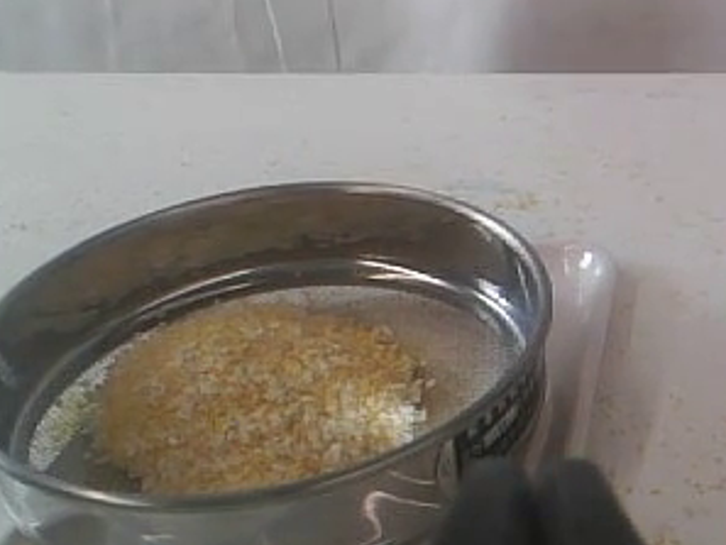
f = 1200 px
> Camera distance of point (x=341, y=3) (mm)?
About 874mm
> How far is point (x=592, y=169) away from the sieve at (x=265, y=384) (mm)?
About 256mm
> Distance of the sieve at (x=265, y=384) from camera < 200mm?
No
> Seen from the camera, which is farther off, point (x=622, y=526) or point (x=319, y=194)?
Point (x=319, y=194)
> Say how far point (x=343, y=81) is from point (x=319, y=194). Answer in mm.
About 304mm
